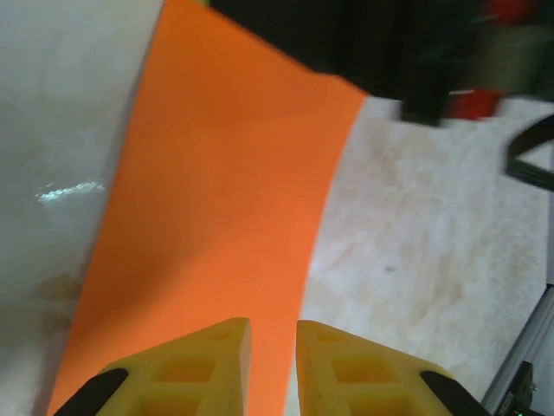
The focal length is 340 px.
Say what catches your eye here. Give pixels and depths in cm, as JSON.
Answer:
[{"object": "strip", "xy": [225, 199], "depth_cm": 12.8}]

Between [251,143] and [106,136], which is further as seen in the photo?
[251,143]

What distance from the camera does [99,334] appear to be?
102mm

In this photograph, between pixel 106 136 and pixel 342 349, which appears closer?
pixel 342 349

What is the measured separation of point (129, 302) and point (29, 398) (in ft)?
0.111

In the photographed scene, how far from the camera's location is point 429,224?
9.54 inches

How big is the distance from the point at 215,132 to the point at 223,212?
0.097 feet

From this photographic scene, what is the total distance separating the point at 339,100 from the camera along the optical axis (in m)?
0.166

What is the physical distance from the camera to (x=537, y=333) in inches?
20.41

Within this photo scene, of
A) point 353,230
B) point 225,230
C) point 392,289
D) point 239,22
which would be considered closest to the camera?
point 239,22

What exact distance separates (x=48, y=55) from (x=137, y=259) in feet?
0.202

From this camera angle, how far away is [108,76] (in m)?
0.098

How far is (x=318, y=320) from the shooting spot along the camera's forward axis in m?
0.170

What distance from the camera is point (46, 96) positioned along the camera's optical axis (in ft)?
0.290

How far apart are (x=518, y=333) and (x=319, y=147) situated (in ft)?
1.492

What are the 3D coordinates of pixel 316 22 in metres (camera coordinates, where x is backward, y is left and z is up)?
(-0.066, -0.009, 0.037)

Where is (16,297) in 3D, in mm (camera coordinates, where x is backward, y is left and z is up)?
(-88, 67, -23)

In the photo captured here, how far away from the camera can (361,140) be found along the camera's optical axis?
18.1 cm
